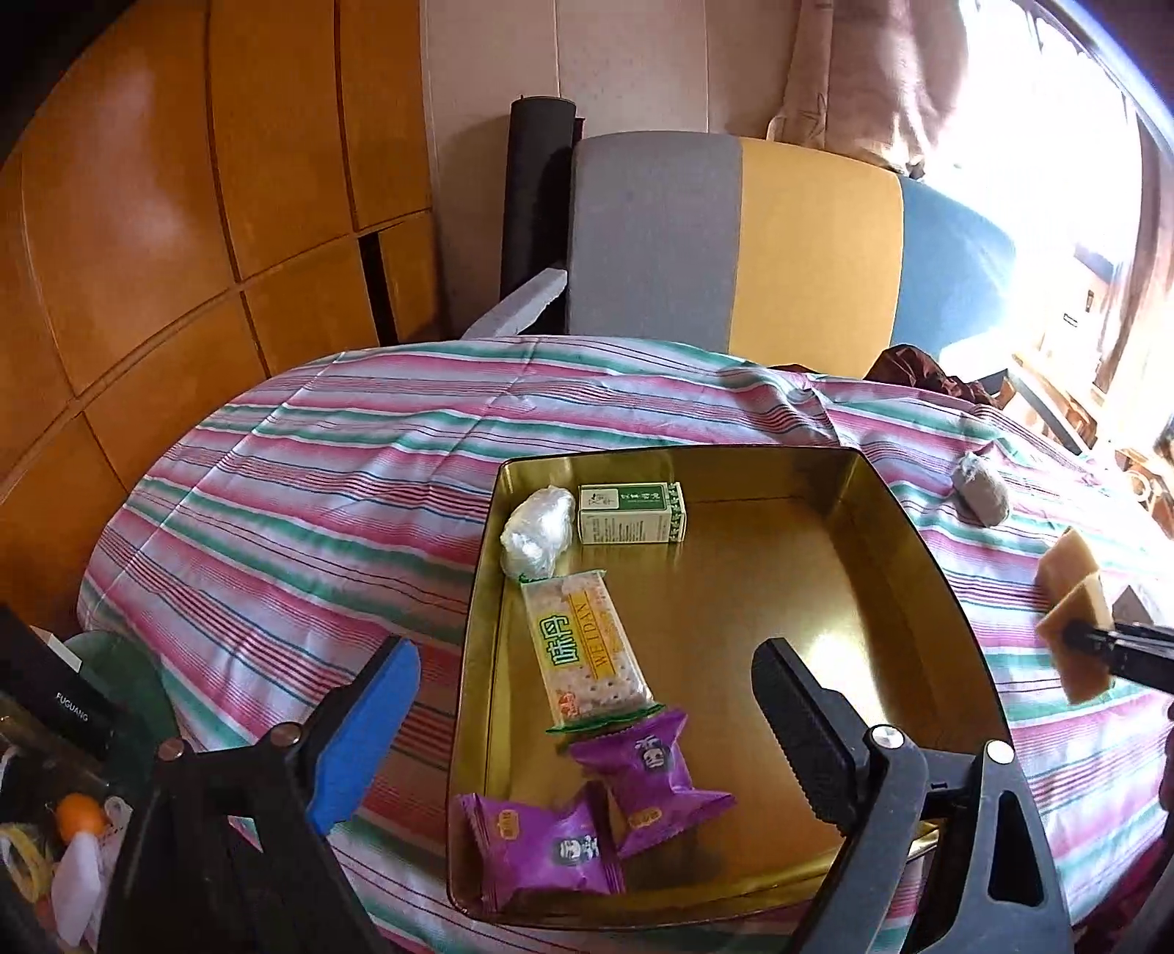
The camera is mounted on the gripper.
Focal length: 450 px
Query: Measured from the camera's view, what's the offset of the gold tin tray at 910,587 from the cracker pack at 582,646 in left/right, up/down and forward/back?
Result: 22.0 centimetres right, 2.1 centimetres up, 0.9 centimetres forward
Query: Quick check: is the green-and-white box at 630,511 less than 3 centimetres wide? Yes or no?
Result: No
Query: Keeping the green-and-white box at 630,511 where it is, which way must the gold tin tray at 910,587 be moved to reach it, right or left?
Result: Left
